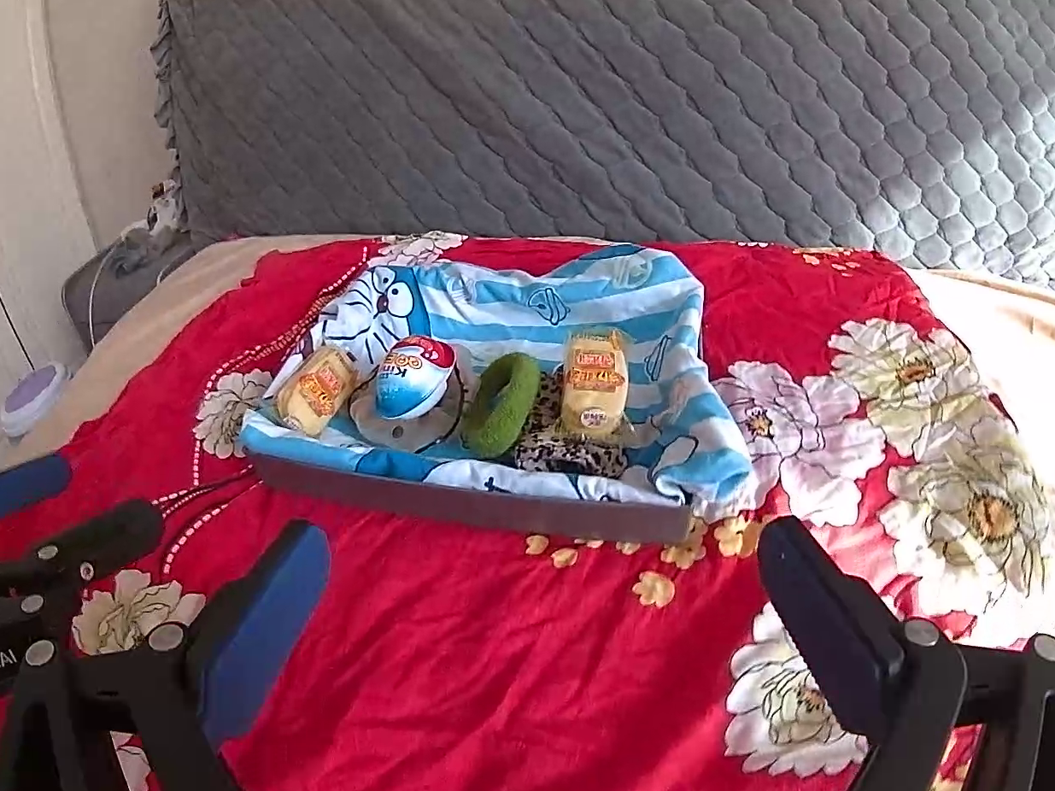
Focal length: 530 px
Input: Would rotating the camera to the right push the blue cartoon cloth at x=687, y=451 further from the centre of view?
Output: no
Input: After a horizontal flip of this frame, like a selfie preview, where would the blue cartoon cloth at x=687, y=451 appear: right or left?
Output: left
